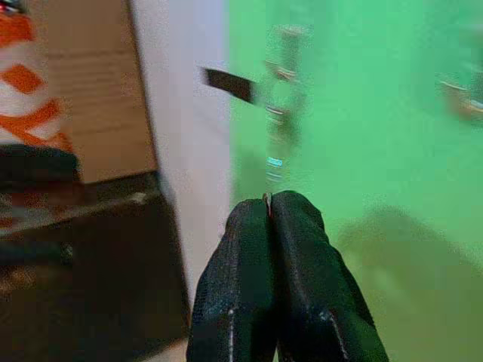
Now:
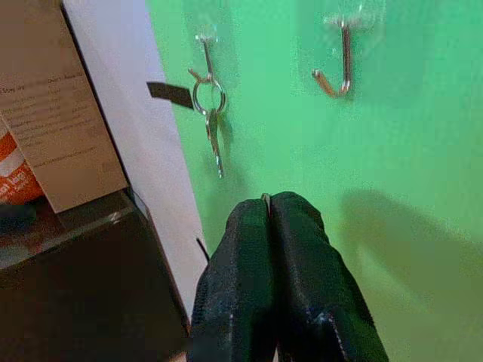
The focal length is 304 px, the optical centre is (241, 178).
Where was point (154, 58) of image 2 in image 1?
[221, 45]
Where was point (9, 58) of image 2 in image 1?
[67, 26]
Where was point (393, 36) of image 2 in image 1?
out of view
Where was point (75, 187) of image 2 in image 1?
[105, 161]
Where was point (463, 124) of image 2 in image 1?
out of view
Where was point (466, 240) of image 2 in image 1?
out of view
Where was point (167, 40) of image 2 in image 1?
[242, 29]
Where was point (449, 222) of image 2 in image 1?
out of view
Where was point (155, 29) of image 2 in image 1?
[231, 16]
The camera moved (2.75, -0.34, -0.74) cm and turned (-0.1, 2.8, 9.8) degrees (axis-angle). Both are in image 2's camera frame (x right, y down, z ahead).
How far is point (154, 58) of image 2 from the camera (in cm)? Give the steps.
Match in image 1: (221, 45)
Lens distortion: small
Without the rotation = (221, 45) rotated by (0.1, -2.8, -9.8) degrees = (183, 50)
Disparity in x = 183 - 154 = 29 px
Pixels from centre = 183 - 241 = -58 px
Depth = (focal length * move right - pixels from centre * move ahead) / disparity = (304 * 2.75 - (-58) * (-0.74)) / 29 = (836 - 42.92) / 29 = 793.08 / 29 = 27.3 cm
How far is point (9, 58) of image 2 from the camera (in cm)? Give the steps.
Match in image 1: (67, 26)
Lens distortion: small
Without the rotation = (67, 26) rotated by (0.1, -2.8, -9.8) degrees = (22, 55)
Disparity in x = 22 - 9 = 13 px
Pixels from centre = 22 - 241 = -219 px
Depth = (focal length * move right - pixels from centre * move ahead) / disparity = (304 * 2.75 - (-219) * (-0.74)) / 13 = (836 - 162.06) / 13 = 673.94 / 13 = 51.8 cm
